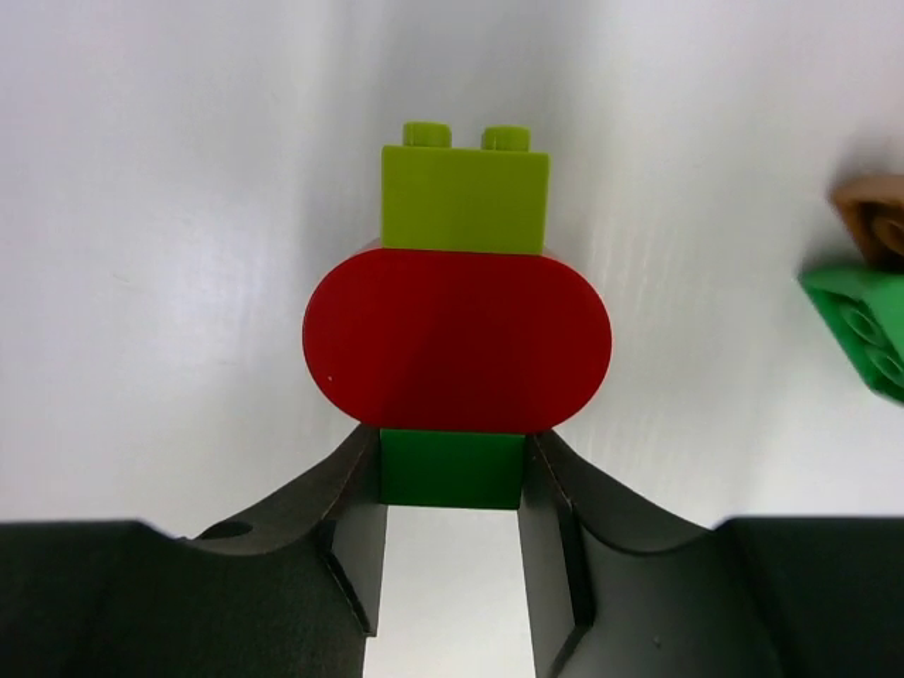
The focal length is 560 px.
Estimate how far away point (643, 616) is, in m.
0.053
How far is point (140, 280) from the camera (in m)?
0.175
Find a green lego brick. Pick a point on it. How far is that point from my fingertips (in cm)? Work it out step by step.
Where the fingertips would meet: pixel (451, 426), depth ≈ 14.9 cm
Green lego brick: pixel (449, 198), depth ≈ 10.5 cm
Forward = object depth - fingertip depth = 10.5 - 14.9 = -4.4 cm
Right of the fingertips ≈ 0.0 cm
Down from the fingertips ≈ -4.9 cm
Straight-line distance = √(forward² + right² + down²) = √((-4.4)² + 0.0² + (-4.9)²) = 6.6 cm
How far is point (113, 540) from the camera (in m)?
0.035
